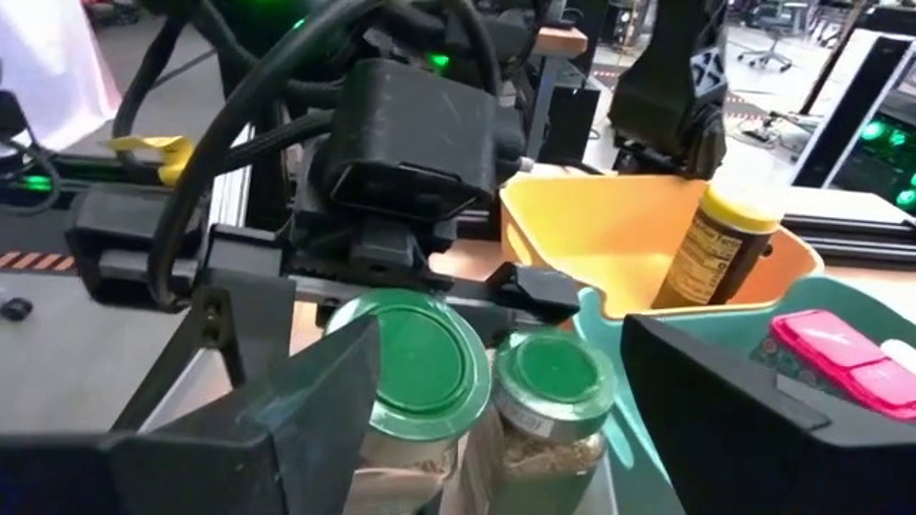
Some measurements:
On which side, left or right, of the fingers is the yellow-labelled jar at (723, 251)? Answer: Right
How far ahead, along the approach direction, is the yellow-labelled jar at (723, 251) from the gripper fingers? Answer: 19.6 centimeters
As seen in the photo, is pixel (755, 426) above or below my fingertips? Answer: Below
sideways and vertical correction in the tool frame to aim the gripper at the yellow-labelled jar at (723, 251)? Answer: Right 16.7 centimeters, down 5.1 centimeters
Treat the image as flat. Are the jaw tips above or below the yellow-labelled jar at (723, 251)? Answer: Below
